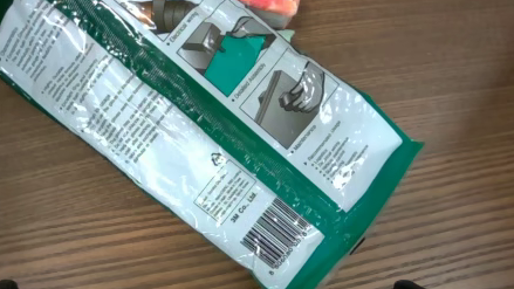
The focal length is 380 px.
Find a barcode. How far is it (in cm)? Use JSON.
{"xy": [275, 234], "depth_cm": 23.1}
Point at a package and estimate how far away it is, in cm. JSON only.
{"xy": [266, 151], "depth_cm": 22.5}
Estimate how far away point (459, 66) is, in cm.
29.4
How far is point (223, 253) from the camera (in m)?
0.260
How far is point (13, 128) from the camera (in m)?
0.245
